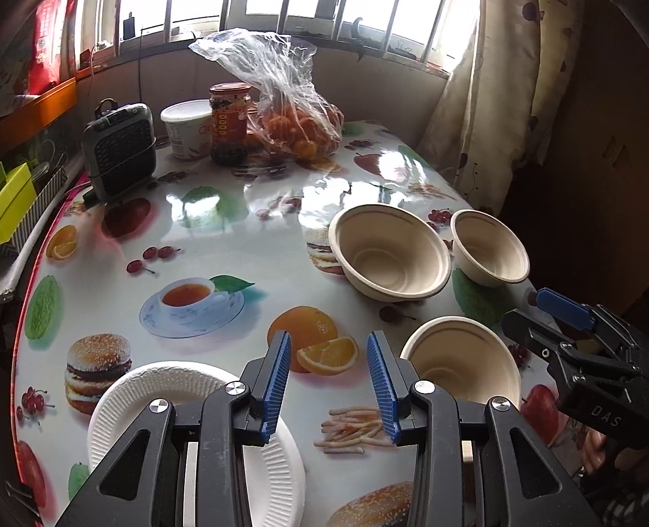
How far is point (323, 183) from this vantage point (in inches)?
15.61

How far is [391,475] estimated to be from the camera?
0.512 ft

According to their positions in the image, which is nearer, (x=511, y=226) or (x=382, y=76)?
(x=382, y=76)

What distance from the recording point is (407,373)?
83 mm

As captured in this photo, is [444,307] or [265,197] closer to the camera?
[444,307]

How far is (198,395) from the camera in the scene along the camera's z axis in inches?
6.26

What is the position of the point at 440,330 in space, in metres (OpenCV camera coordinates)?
(0.103, 0.059, 0.212)

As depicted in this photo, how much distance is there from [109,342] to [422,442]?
0.269 metres

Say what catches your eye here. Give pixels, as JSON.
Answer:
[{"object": "white plates", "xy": [158, 394]}]

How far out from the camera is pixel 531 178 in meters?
0.737

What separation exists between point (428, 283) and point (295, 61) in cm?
45.7

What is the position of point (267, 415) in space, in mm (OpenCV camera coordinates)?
(-18, 48, 71)

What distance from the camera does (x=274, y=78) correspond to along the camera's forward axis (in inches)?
14.72

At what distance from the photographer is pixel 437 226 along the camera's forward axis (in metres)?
0.378

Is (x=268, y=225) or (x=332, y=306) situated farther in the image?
(x=268, y=225)

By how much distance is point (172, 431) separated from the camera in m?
0.059

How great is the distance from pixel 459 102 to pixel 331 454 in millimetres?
829

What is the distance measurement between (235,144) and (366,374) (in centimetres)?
37.8
